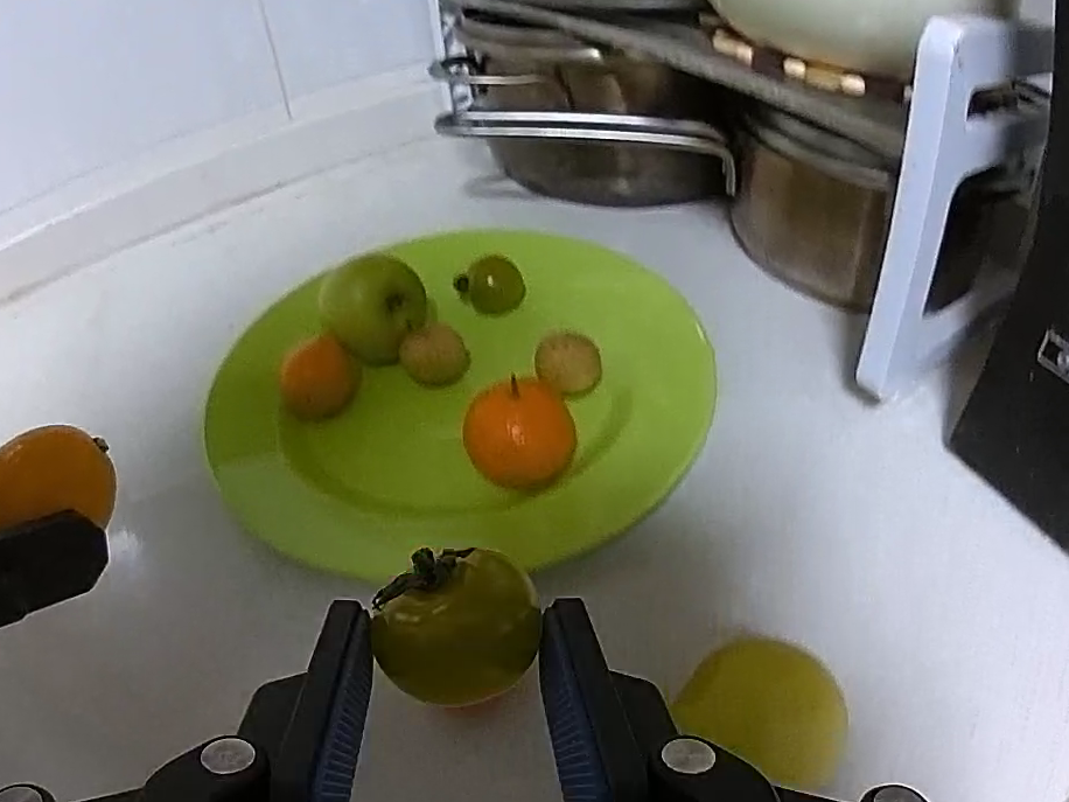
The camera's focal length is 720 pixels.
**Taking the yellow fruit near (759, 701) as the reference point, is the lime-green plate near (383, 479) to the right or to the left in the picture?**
Left

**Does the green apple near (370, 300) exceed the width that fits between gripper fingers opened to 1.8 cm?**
Yep

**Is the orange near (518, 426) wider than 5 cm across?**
Nope

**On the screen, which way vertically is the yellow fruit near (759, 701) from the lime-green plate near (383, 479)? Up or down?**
Down

